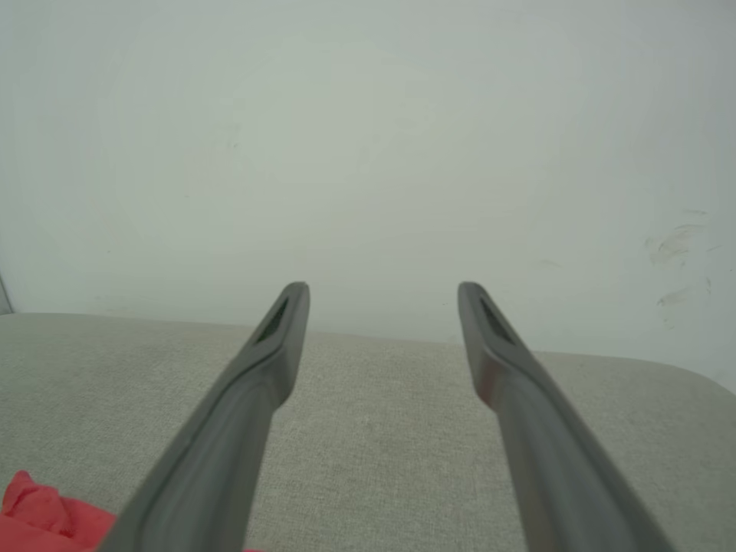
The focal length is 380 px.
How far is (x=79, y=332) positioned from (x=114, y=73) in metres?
0.459

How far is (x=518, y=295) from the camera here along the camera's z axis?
25.52 inches

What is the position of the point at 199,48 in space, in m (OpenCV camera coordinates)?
(-0.279, -0.377, 0.616)

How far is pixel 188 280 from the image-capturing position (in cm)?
77.3

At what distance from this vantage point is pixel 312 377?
41.6cm

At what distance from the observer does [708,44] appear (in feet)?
1.561

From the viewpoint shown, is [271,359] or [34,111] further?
[34,111]

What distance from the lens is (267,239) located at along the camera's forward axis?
705mm

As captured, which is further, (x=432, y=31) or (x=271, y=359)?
(x=432, y=31)

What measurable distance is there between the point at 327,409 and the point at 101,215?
69.1 centimetres

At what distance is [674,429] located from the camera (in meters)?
0.341

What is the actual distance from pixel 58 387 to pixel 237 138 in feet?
1.485

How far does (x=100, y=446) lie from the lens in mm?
320

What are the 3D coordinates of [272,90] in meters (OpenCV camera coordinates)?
(-0.157, -0.306, 0.615)

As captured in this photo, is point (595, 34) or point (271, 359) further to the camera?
point (595, 34)

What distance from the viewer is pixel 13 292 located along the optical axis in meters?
0.897

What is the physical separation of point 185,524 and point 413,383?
1.213ft
